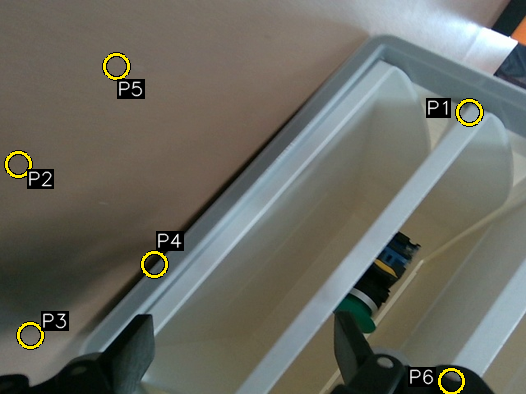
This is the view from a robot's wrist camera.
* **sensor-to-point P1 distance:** 20 cm
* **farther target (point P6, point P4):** point P4
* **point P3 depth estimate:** 15 cm
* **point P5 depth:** 10 cm
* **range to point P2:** 10 cm
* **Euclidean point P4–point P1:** 22 cm
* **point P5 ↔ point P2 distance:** 4 cm
